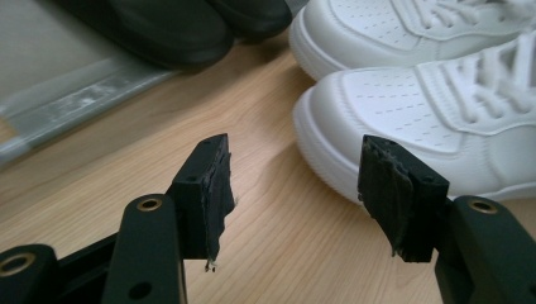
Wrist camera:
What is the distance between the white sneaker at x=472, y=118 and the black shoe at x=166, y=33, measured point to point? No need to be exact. 9 inches
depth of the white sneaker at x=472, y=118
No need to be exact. 7 inches
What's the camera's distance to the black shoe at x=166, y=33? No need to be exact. 9 inches
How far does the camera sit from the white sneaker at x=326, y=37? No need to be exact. 8 inches
